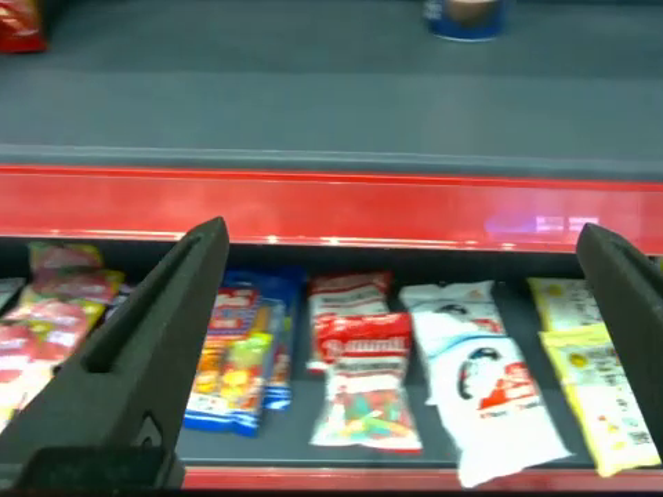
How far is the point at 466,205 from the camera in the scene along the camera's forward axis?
22.7 cm

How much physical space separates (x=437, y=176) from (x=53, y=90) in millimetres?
263

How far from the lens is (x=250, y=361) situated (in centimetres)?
57.3

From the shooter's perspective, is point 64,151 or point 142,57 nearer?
point 64,151

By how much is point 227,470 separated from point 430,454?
0.228 meters

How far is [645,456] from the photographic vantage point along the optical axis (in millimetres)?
472

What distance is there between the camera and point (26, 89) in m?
0.325

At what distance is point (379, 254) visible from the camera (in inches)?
26.57

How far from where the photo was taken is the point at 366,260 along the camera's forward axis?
0.681 m

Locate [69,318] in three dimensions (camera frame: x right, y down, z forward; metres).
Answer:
(-0.352, 0.095, 0.649)

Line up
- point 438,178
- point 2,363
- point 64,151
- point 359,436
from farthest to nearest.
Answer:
point 2,363 > point 359,436 > point 64,151 > point 438,178

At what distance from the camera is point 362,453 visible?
20.18 inches

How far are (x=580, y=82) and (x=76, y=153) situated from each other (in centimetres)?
31.0

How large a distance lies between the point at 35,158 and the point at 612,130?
31.4cm

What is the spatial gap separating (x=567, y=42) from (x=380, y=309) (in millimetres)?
386

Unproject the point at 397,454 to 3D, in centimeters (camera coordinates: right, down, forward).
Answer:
(7.5, 23.4, 50.8)

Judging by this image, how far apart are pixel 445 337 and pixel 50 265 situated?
597 mm

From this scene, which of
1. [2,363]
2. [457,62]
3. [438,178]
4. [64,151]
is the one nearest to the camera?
[438,178]

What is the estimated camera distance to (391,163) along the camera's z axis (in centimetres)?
23.2

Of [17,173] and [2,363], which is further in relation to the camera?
[2,363]

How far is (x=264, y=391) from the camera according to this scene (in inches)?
21.77

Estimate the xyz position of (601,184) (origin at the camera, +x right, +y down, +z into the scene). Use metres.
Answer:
(0.134, -0.032, 0.217)

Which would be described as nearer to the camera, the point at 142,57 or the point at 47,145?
the point at 47,145
